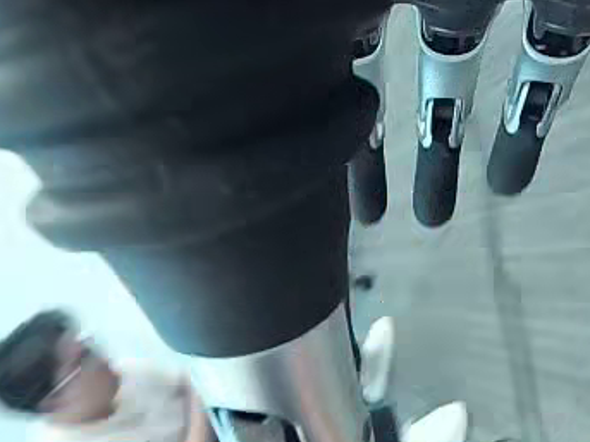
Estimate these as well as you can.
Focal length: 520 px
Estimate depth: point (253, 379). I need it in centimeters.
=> It's roughly 15.3 centimeters from the lens.
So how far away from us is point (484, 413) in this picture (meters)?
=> Approximately 1.167 meters.
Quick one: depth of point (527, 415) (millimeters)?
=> 1004 millimeters or so.
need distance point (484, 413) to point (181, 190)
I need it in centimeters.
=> Somewhere around 128.3 centimeters.
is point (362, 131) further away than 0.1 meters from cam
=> No
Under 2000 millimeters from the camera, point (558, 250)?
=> Yes
